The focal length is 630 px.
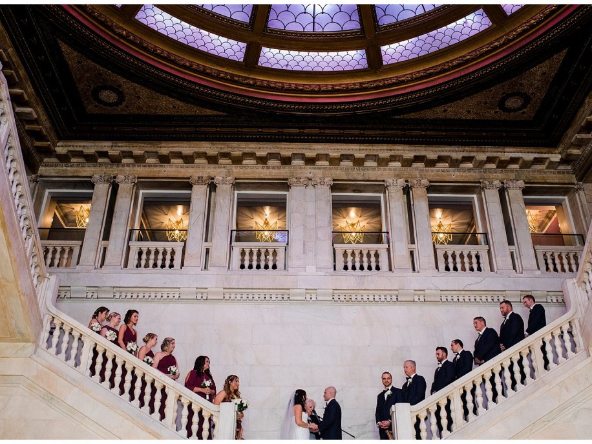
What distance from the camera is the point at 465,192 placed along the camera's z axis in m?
12.9

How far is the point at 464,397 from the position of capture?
859 cm

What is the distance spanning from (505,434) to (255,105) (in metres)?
7.48

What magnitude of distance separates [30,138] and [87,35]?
2627mm

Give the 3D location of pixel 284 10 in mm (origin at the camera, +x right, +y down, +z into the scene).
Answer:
(-224, -3981, 11781)

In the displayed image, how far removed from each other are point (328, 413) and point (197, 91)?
264 inches

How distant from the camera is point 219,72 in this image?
12.2 m

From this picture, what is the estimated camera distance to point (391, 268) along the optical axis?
11.6m

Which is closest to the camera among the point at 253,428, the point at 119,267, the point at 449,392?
the point at 449,392

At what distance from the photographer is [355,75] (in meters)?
12.5

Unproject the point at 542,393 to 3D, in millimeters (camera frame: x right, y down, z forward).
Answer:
(3199, 2230, 8042)

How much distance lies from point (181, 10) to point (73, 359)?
259 inches

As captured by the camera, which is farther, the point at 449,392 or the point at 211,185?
the point at 211,185

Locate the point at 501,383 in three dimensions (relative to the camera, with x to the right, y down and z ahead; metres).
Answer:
(2.96, 2.32, 8.93)

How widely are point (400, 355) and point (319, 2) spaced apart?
6655mm

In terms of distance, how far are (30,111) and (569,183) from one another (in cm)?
1052

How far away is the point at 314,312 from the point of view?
1089 centimetres

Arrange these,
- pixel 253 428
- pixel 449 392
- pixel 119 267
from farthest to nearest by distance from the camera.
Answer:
1. pixel 119 267
2. pixel 253 428
3. pixel 449 392

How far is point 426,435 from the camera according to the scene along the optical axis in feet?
25.5

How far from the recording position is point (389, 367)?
33.7 ft

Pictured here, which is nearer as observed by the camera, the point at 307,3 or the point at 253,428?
the point at 253,428

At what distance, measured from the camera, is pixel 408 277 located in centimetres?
1121

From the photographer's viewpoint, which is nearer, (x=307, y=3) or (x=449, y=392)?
(x=449, y=392)
